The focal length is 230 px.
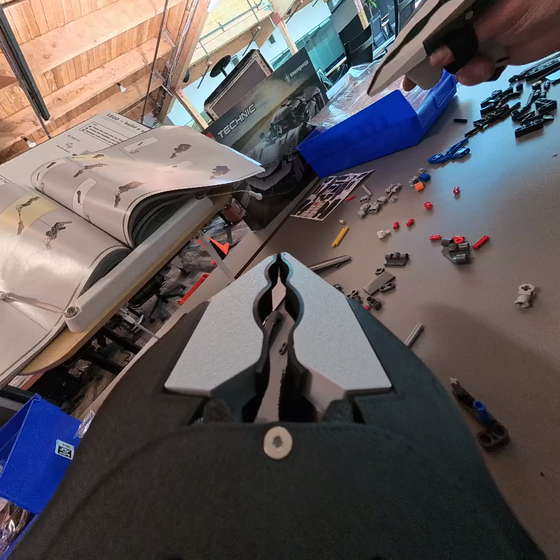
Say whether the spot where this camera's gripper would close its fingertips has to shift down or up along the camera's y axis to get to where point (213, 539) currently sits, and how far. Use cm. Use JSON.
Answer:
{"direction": "down", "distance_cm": 5.7}

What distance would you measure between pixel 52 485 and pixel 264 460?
444mm

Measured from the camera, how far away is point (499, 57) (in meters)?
0.264

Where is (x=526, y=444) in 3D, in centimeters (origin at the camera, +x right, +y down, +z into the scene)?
(12.9, 8.6, 12.3)

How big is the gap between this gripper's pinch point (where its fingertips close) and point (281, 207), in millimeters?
541

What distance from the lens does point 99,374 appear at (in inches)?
127.21

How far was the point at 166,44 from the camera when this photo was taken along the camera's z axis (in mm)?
4947

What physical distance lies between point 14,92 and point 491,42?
593.7 centimetres

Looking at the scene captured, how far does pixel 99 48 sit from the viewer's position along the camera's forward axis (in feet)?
13.201

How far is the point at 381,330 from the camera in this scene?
8.1cm

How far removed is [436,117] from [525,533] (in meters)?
0.597

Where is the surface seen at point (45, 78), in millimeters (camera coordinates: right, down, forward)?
(-3714, -3196, 3728)

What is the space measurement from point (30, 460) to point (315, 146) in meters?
0.739

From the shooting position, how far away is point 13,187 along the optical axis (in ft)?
0.952

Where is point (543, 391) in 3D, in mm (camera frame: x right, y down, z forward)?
(148, 63, 132)

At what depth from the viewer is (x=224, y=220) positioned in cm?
466.3

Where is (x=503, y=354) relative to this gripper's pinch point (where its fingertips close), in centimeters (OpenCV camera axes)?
(14.7, 6.5, 0.2)

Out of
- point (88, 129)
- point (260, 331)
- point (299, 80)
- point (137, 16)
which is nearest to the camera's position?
point (260, 331)

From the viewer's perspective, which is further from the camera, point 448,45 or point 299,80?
point 299,80

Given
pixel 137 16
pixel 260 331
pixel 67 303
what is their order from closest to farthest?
pixel 260 331, pixel 67 303, pixel 137 16

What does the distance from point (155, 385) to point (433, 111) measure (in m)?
0.572

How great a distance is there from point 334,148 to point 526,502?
594 millimetres

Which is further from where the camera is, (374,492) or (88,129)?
(88,129)

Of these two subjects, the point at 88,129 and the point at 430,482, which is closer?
the point at 430,482

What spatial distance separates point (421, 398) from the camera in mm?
61

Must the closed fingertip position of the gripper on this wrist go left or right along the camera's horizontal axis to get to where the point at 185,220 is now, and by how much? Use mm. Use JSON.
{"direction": "left", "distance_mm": 119}

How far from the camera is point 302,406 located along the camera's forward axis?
0.214 metres
